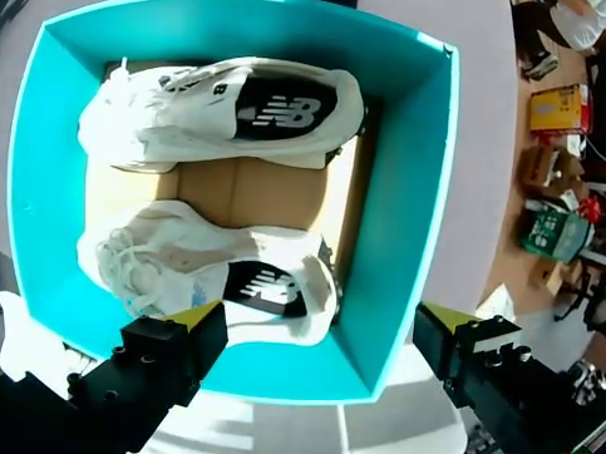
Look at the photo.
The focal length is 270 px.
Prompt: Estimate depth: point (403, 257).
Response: about 19.2 centimeters

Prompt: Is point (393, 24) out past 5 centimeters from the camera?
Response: yes

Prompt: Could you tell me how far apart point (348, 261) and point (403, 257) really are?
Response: about 11.7 centimeters

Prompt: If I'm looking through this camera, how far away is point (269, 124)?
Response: about 22.4 centimeters

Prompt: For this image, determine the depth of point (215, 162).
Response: about 26.5 centimeters

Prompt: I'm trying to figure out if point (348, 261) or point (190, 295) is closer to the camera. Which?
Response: point (190, 295)

